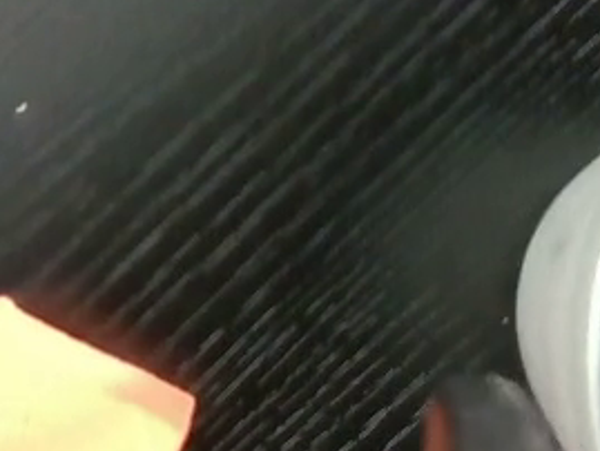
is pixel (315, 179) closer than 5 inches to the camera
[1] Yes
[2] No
2
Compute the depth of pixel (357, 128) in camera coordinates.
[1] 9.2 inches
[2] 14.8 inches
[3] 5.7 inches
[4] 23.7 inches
1
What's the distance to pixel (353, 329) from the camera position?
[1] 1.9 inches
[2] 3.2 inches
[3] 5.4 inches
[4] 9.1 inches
4
